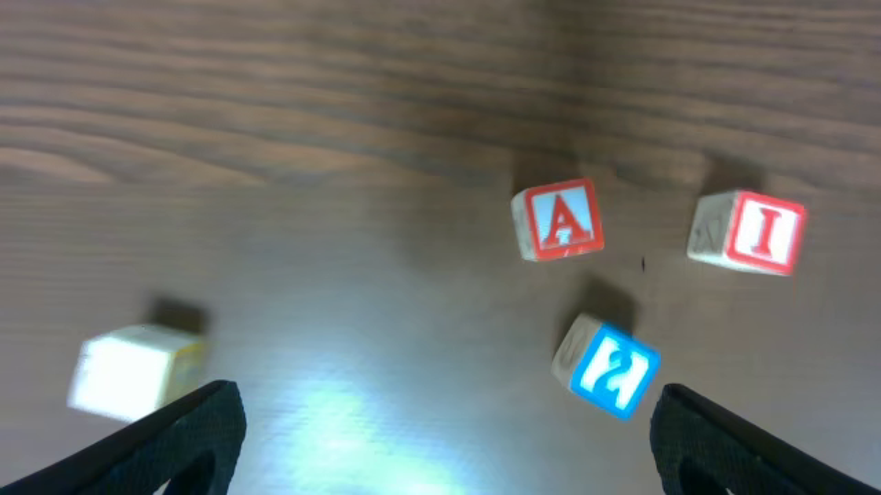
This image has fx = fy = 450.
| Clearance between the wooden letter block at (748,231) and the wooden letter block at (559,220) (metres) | 0.05 m |
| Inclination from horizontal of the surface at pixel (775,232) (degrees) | 2° |
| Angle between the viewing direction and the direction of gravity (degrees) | 1° |
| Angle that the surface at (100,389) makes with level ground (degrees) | 8° |
